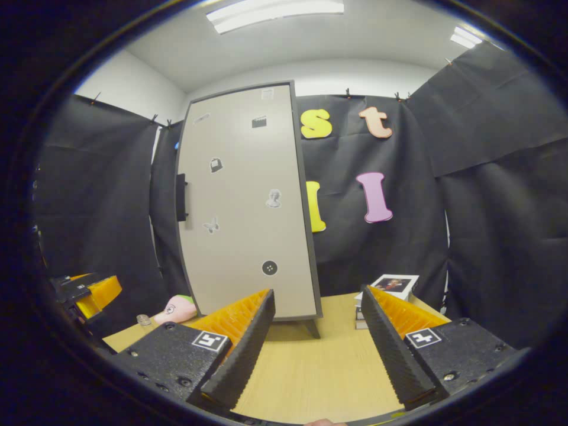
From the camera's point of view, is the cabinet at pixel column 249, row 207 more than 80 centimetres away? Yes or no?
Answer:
No.
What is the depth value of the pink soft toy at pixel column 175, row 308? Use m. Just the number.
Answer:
0.591
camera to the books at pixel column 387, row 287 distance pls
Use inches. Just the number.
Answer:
21.5
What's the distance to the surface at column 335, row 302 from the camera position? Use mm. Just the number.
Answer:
738
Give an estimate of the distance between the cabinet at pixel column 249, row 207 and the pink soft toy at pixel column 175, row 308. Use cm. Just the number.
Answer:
59.9
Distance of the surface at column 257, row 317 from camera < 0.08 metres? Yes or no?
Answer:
No.
